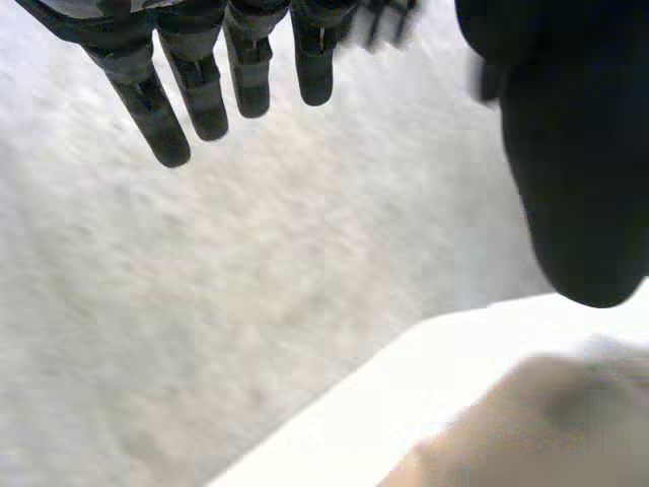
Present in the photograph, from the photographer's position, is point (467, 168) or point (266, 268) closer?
point (266, 268)

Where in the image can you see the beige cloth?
[527,427]

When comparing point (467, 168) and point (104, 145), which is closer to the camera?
point (104, 145)

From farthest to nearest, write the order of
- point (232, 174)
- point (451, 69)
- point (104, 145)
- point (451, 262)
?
1. point (451, 69)
2. point (451, 262)
3. point (232, 174)
4. point (104, 145)

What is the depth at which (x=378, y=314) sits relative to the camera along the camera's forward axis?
850mm

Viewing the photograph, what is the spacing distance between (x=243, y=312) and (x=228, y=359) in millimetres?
81

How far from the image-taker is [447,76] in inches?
49.12

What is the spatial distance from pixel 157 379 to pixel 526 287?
1.03 metres

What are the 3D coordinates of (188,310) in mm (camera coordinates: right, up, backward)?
(-220, -103, -638)

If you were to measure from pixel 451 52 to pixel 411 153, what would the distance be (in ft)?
1.67

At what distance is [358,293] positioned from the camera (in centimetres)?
83.6

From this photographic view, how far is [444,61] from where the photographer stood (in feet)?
4.15

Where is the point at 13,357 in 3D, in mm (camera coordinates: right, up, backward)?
(-398, -141, -504)

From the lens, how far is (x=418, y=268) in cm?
95.3

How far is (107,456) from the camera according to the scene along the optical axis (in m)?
0.53

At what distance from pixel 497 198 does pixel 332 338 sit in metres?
0.76

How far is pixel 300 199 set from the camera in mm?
818

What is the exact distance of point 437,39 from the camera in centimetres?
127.9
